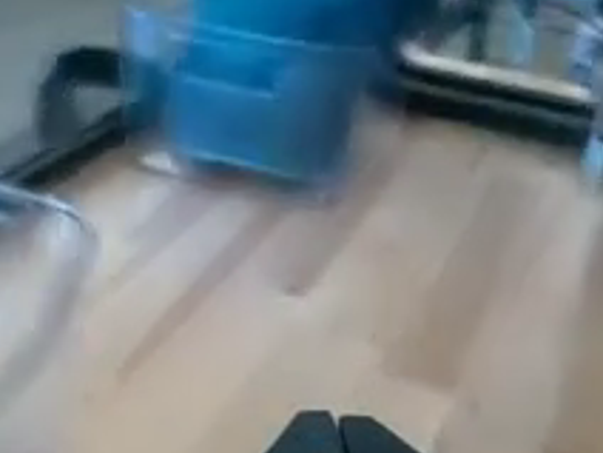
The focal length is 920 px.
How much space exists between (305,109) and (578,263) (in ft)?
0.619

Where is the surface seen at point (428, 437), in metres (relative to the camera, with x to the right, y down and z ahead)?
(0.055, 0.092, 0.399)

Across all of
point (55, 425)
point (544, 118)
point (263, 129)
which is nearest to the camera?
point (55, 425)

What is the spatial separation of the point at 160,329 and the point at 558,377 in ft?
0.641

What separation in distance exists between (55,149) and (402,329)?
0.822 ft

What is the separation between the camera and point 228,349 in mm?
440

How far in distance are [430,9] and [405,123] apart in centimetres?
11.6

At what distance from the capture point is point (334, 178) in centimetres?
60.4

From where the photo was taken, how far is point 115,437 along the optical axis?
38.0 cm

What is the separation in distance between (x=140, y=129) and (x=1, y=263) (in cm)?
17.7

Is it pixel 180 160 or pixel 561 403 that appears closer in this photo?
pixel 561 403

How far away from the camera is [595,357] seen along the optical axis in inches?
18.32

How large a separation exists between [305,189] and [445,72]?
0.872 feet

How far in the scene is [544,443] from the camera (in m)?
0.403

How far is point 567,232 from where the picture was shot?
59.0 centimetres

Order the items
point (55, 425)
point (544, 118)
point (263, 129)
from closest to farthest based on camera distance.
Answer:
point (55, 425) < point (263, 129) < point (544, 118)

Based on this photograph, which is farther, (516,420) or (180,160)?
(180,160)

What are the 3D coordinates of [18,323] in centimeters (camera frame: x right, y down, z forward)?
(-13.8, 4.7, 44.2)

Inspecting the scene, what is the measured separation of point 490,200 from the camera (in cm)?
62.4

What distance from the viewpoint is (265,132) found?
589 millimetres

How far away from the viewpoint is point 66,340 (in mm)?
434

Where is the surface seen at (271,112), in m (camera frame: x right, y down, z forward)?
(-0.019, -0.070, 0.581)

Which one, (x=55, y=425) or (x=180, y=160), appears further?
(x=180, y=160)
